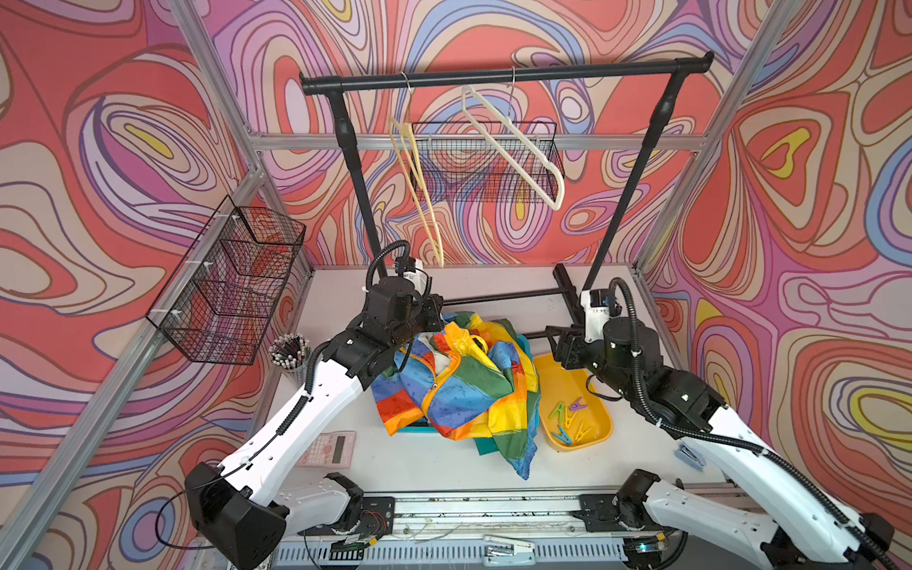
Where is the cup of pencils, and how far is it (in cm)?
(281, 349), 82.3 cm
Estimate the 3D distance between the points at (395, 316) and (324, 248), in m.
0.788
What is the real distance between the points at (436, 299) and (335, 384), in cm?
24.6
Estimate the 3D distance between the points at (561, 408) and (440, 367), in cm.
35.5
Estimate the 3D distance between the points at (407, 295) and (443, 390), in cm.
24.7
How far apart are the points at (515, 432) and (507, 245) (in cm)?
68.9
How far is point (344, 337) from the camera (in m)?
0.534
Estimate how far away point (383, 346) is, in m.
0.521
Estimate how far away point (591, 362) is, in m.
0.574
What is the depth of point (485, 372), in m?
0.657
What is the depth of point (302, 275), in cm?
124.7
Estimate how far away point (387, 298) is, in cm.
51.1
